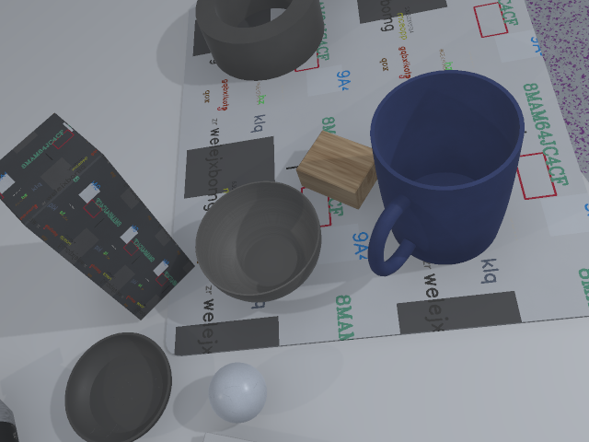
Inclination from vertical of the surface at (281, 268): 90°
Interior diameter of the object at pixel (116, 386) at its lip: 7.8 centimeters
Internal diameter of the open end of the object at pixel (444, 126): 8.4 centimeters
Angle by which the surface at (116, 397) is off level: 0°
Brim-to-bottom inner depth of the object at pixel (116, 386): 1.5 centimeters
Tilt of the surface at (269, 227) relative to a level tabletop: 37°
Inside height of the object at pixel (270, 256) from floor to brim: 4.3 centimeters
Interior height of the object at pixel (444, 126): 10.8 centimeters
